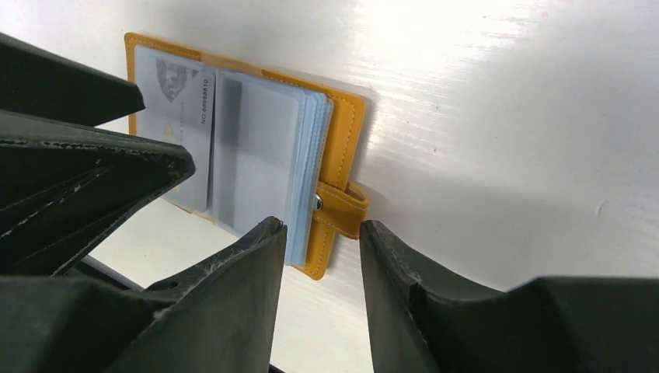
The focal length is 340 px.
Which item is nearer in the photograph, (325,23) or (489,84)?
(489,84)

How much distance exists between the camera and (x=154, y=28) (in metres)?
0.199

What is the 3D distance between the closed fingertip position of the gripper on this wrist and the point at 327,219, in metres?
0.023

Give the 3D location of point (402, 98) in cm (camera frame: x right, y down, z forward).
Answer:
(3.4, -3.9, 15.1)

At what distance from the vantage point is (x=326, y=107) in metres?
0.155

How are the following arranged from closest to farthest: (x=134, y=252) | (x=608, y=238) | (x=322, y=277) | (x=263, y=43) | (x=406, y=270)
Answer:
(x=406, y=270) → (x=608, y=238) → (x=263, y=43) → (x=322, y=277) → (x=134, y=252)

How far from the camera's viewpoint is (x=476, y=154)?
14.5cm

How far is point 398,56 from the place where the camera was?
0.480 feet

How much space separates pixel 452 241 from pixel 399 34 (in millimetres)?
98

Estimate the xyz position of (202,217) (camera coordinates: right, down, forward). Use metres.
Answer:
(-0.085, 0.023, 0.229)

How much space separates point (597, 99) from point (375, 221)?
93 millimetres

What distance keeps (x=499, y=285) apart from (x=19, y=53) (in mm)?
232

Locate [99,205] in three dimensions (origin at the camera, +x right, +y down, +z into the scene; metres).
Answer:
(-0.083, 0.008, 0.122)

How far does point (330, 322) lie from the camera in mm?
208

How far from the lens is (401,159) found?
159 millimetres

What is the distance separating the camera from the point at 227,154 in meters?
0.188

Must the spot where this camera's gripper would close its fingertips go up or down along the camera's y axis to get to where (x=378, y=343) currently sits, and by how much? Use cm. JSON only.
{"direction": "down", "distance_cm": 3.4}

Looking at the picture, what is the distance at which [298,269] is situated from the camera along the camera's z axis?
198mm

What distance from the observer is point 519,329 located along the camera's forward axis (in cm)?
3.6

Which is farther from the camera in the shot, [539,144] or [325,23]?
[325,23]

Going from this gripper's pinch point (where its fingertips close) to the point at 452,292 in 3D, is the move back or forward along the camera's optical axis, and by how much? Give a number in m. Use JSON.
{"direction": "back", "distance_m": 0.082}

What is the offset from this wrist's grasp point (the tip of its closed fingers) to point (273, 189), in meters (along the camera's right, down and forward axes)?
(-0.026, -0.016, 0.031)

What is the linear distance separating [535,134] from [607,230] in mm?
48

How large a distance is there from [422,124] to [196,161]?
13.3cm

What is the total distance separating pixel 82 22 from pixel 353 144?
209 mm

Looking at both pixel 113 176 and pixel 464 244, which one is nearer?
pixel 113 176

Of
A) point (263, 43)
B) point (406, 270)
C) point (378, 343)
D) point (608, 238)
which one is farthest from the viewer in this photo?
point (263, 43)
